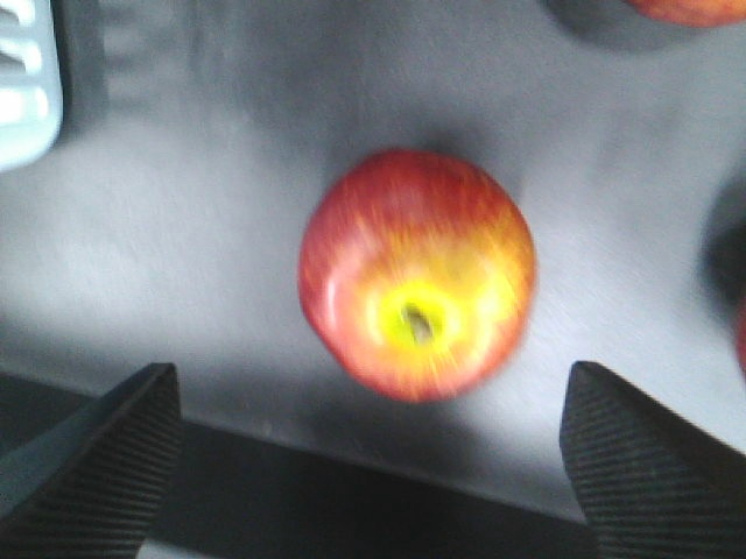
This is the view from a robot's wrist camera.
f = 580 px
Question: The dark red apple @ (419, 274) less wide than 3.8 inches?
Answer: yep

Question: depth from camera for the dark red apple @ (419, 274)
Give it in inches. Roughly is fine.
Answer: 6 inches

